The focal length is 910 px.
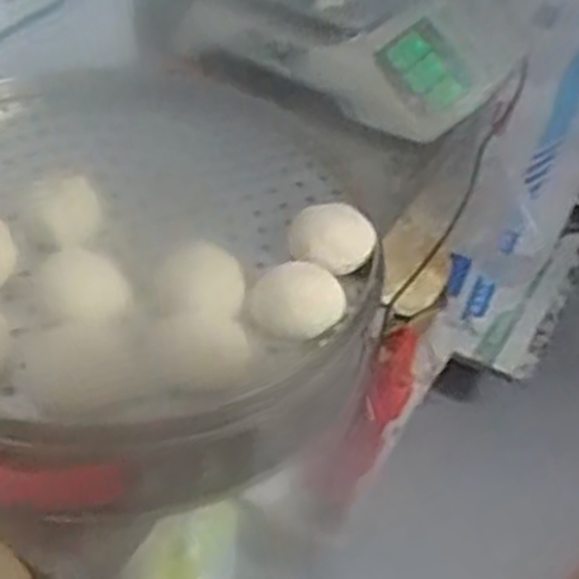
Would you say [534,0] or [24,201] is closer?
[24,201]

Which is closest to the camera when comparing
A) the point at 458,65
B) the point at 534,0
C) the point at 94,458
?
the point at 94,458

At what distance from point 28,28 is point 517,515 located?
60.74 inches

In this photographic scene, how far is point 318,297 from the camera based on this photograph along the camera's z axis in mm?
741

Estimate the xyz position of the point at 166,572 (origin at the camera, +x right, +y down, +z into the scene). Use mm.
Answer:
(-130, 300, 940)

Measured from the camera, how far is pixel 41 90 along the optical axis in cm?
102.6

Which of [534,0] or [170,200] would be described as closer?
[170,200]

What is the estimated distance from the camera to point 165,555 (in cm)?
94.2

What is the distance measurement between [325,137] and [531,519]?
4.424 ft

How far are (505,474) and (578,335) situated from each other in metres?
0.348

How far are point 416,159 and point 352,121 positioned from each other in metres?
0.105

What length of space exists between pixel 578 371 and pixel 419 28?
1122 mm

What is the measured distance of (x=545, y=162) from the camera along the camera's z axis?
63.49 inches

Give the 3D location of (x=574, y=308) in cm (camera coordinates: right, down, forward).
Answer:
(62.2, 4.4, 206.8)

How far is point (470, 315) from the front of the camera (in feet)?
5.857

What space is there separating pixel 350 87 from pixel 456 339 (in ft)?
2.532

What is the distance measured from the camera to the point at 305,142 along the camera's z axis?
0.968 metres

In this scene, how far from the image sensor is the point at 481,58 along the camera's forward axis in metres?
1.270

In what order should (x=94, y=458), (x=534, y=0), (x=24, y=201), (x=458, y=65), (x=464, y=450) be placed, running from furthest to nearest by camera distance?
(x=464, y=450) > (x=534, y=0) > (x=458, y=65) > (x=24, y=201) > (x=94, y=458)

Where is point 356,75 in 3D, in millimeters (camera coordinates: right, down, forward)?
(78, -253, 1109)

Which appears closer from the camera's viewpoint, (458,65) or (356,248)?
(356,248)

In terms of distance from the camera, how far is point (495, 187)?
1435mm

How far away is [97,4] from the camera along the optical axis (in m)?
1.170
